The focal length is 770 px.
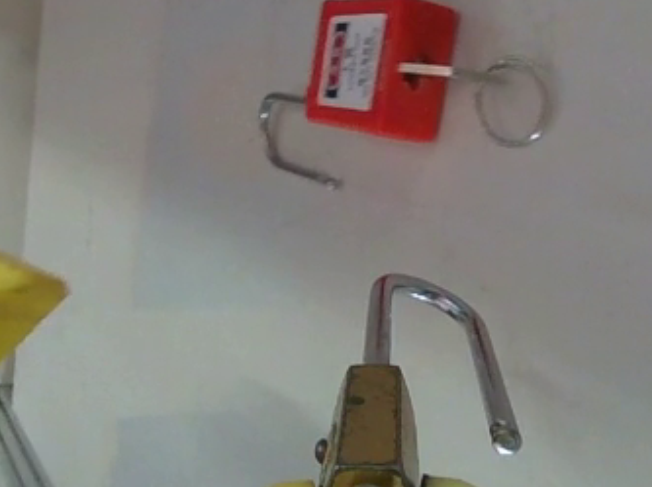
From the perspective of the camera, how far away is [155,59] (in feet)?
1.396

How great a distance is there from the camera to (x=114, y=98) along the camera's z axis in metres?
0.487

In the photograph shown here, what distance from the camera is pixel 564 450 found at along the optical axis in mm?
179

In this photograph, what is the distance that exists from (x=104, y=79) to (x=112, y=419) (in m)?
0.216

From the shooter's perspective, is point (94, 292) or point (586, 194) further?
point (94, 292)

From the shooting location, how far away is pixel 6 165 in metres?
0.719

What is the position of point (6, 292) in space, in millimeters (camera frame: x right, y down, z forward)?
(-74, 11, 182)

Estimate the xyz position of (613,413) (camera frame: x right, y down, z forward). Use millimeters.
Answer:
(64, 38, 168)

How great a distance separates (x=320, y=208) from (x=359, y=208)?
2.4 centimetres

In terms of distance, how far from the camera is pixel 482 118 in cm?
20.7

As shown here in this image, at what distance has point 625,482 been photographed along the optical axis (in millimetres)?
165

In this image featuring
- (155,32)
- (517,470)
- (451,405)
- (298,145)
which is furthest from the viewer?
(155,32)

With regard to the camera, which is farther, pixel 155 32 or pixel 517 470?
pixel 155 32

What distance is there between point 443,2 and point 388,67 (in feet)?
0.102

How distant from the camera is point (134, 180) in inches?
17.69

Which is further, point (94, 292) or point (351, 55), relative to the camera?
point (94, 292)

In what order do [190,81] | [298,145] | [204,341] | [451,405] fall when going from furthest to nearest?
[190,81] > [204,341] > [298,145] > [451,405]

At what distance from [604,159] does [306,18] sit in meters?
0.151

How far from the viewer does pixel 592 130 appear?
177mm

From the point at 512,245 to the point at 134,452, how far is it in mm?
306

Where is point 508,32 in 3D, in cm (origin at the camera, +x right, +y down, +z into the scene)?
(4.8, -5.6, 20.1)

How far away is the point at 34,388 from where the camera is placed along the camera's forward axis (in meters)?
0.641

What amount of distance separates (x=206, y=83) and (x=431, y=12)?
0.583 ft
